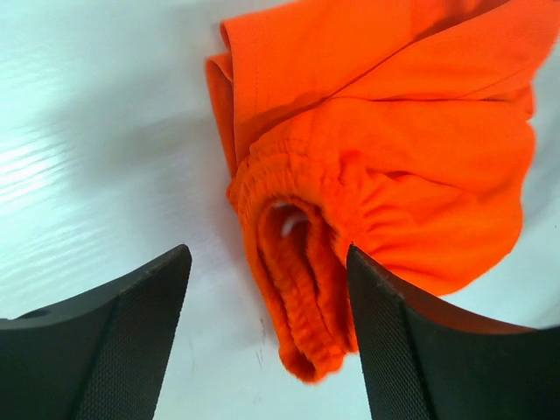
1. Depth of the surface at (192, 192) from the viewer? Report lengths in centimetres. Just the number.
19.8
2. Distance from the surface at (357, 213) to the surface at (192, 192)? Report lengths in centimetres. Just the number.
9.6
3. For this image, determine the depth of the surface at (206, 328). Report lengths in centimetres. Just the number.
22.9
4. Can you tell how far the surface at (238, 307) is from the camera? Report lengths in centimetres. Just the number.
23.5
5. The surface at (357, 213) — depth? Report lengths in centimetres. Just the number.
19.8
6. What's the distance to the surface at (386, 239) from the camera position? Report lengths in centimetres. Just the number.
21.9
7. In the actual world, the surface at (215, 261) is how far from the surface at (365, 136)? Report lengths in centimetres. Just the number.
11.9
